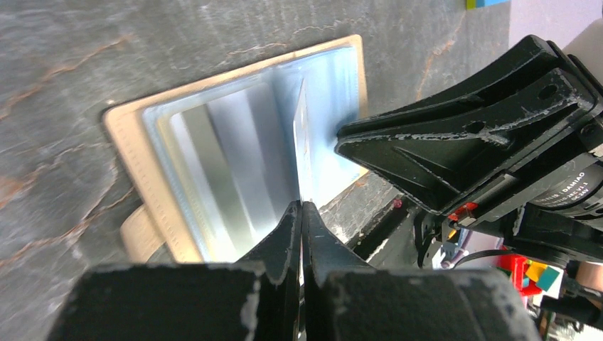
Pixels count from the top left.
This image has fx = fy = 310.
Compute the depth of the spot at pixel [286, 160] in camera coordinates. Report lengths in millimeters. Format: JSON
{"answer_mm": 186}

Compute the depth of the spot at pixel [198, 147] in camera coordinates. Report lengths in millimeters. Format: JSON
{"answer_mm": 147}

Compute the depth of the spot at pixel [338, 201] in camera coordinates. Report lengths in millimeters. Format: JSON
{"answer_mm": 233}

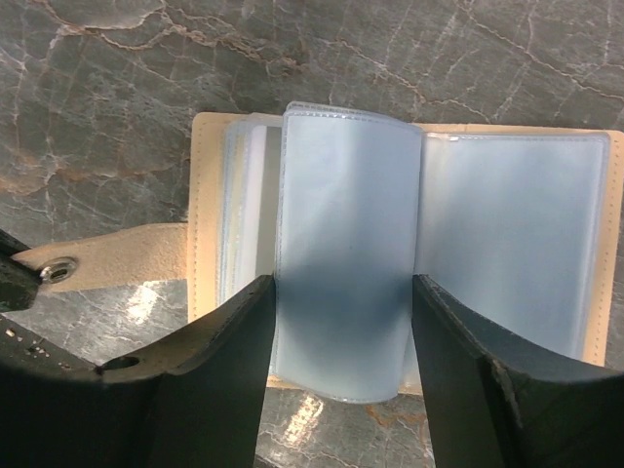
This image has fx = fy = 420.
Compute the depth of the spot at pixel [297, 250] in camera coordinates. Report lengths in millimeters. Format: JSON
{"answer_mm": 142}

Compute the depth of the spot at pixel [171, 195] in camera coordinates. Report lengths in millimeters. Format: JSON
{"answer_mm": 167}

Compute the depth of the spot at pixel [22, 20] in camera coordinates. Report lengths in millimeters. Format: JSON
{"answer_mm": 166}

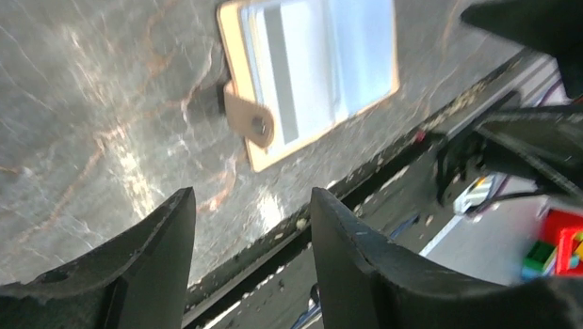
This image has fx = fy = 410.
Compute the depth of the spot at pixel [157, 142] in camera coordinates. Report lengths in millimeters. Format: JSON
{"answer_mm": 210}

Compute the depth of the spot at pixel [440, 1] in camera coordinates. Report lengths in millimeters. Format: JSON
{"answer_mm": 370}

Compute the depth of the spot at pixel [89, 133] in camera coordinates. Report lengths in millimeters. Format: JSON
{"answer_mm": 183}

